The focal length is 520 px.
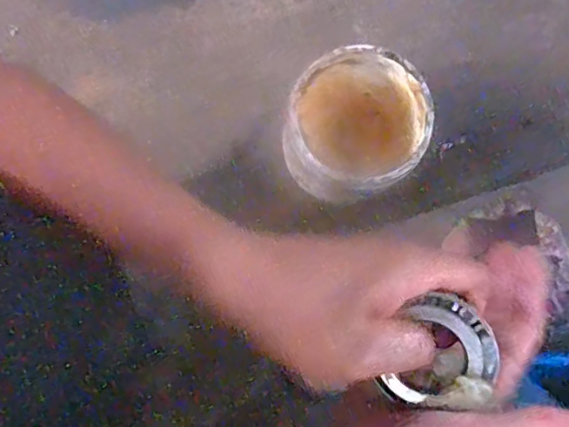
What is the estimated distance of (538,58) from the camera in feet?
2.355

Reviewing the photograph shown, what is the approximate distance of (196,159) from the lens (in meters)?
0.656

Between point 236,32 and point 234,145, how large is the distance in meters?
0.161

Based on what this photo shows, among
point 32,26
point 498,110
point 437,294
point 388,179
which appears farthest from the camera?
point 498,110

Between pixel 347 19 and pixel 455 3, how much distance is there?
6.25 inches

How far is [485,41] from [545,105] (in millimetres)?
120

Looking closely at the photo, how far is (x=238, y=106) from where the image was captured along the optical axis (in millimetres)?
680

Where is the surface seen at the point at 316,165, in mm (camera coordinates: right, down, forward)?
(34, -52, 553)

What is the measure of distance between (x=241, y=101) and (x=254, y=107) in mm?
20

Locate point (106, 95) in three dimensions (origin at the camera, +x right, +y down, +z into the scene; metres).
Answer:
(-0.224, -0.148, 0.651)

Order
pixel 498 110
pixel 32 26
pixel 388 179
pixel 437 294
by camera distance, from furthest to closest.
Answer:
1. pixel 498 110
2. pixel 32 26
3. pixel 388 179
4. pixel 437 294

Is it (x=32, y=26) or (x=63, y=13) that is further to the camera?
(x=63, y=13)

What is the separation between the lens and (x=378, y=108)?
0.652 metres

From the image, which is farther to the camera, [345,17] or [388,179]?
[345,17]

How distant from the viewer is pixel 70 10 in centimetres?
70.7

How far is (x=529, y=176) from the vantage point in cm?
66.4

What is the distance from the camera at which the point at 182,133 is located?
66.3cm

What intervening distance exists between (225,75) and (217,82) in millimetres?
15

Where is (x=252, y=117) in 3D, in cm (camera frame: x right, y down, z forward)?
(-4.1, -12.5, 67.4)

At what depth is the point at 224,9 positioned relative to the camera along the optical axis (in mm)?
705

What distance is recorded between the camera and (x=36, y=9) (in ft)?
2.315

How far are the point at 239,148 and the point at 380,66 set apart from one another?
7.87 inches

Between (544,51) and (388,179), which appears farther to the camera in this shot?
(544,51)
